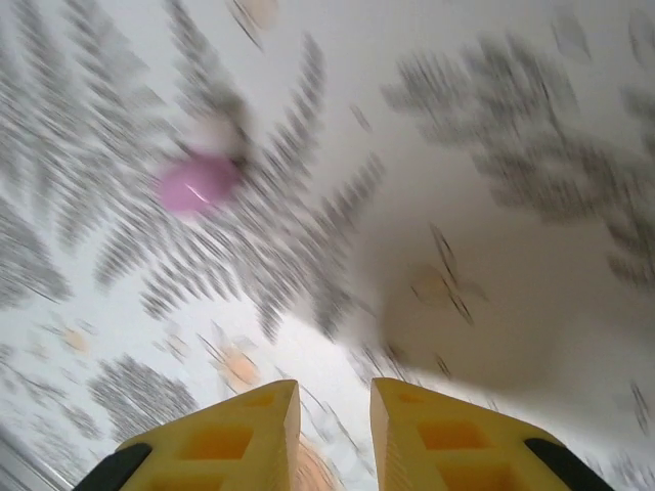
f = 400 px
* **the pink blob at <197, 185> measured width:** 15 mm.
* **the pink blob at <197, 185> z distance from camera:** 102 mm.
